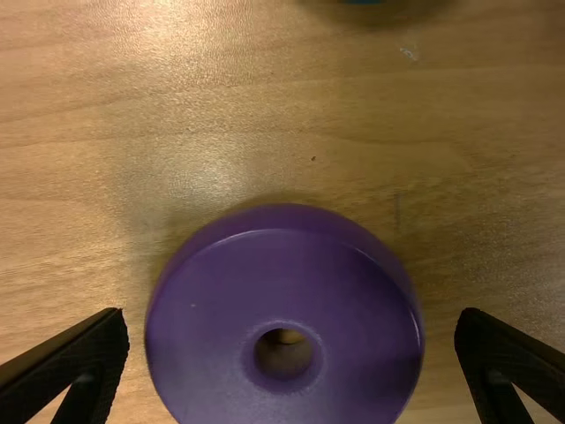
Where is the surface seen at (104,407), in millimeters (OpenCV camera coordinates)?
(-38, 41, 72)

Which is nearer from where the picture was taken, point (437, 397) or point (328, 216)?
point (328, 216)

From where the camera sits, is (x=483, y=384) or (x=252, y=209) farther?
(x=252, y=209)

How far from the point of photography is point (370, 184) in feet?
0.319

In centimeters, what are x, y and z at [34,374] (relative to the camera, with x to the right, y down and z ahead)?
(-4.4, 2.9, 6.0)

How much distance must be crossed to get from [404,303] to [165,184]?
0.072 meters

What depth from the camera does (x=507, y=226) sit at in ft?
0.324

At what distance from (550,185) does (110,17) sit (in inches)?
5.02

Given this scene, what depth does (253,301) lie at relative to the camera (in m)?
0.086

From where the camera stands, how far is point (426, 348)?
10.9 cm

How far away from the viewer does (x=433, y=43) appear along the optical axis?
8.8cm

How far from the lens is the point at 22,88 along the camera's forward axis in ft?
0.308

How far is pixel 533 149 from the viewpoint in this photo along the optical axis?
0.094m

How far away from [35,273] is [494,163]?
0.141 metres

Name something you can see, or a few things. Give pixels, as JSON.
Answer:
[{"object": "purple ring", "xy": [207, 310]}]

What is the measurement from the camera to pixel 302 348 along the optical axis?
0.325ft

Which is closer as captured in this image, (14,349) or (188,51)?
(188,51)

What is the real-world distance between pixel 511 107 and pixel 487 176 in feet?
0.062
